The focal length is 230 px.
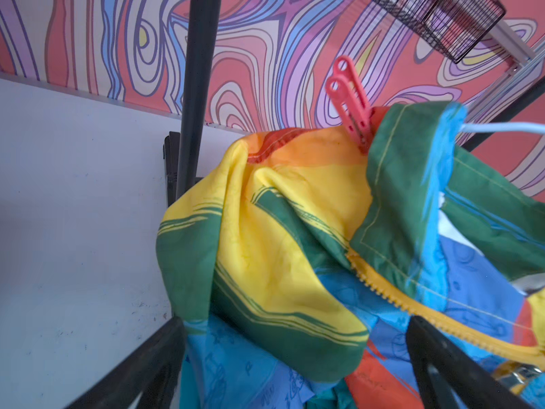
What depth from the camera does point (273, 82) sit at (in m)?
0.57

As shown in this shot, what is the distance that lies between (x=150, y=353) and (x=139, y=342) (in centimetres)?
29.7

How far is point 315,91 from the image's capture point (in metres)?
0.61

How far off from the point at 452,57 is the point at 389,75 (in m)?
0.21

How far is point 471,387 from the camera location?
0.06 m

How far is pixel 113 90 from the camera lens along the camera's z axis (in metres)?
0.53

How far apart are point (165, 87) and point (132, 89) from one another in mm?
67

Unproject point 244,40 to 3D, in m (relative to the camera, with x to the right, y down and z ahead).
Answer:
(-0.057, -0.331, 0.495)

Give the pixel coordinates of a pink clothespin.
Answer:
(351, 106)

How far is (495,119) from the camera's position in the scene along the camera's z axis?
42.3cm

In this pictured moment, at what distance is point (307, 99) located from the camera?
0.62m

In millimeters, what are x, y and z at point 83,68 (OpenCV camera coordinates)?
(-370, -254, 492)

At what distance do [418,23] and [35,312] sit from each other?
0.82m

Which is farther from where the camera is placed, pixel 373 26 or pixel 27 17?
pixel 373 26

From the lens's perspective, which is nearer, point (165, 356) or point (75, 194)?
point (165, 356)

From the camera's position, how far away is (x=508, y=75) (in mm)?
610

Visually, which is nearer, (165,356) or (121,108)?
(165,356)

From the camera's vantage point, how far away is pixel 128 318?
1.077 feet
